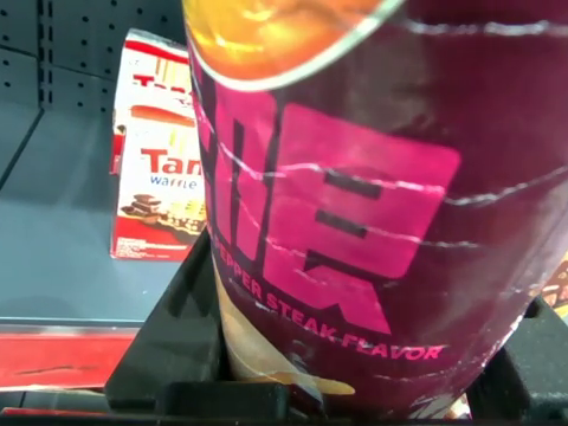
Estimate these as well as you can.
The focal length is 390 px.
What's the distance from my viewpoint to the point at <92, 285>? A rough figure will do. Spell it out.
twenty-nine centimetres

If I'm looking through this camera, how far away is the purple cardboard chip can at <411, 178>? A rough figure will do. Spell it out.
four centimetres

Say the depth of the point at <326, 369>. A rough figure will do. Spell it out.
seven centimetres

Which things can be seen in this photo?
A purple snack package, black gripper jaws, red-and-white waffle boxes, and a grey shelf with a red edge

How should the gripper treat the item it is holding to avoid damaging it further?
Hold it with a gentle, even grip, since its wrapping is already creased and could dent or tear if squeezed hard.

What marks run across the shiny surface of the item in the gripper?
Thin, whitish crease lines run across its surface.

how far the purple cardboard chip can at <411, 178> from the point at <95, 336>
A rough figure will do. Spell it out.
twenty-seven centimetres

